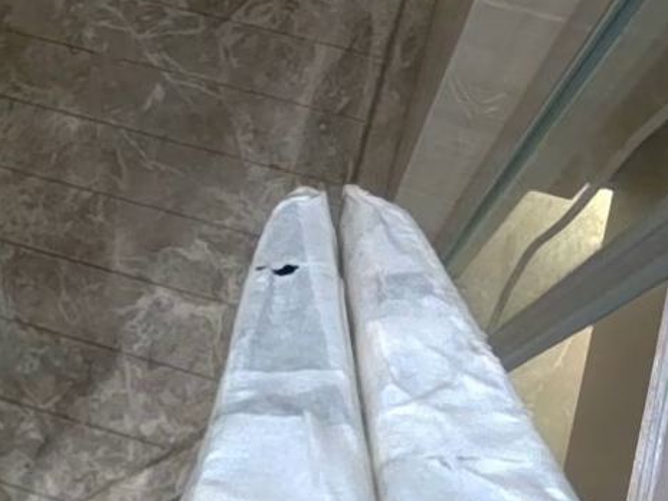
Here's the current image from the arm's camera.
Q: So how far away from us is the surface at (x=350, y=23) in this picture?
A: The estimated depth of the surface at (x=350, y=23) from the camera is 1050 mm.
Q: How far do you reckon the surface at (x=149, y=461) is from the surface at (x=628, y=409)?
A: The surface at (x=149, y=461) and the surface at (x=628, y=409) sit about 462 mm from each other.
Q: How far back from the lens is the surface at (x=259, y=117)?
A: The distance from the camera to the surface at (x=259, y=117) is 1008 mm.
